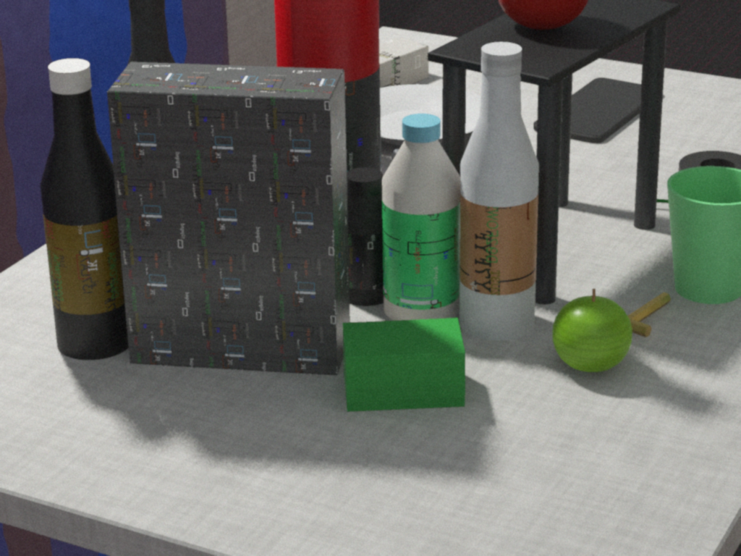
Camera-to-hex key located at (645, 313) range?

roughly 1.46 meters

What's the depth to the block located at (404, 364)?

roughly 1.32 meters

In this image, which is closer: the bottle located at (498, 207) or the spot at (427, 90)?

the bottle located at (498, 207)

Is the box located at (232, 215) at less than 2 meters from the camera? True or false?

true

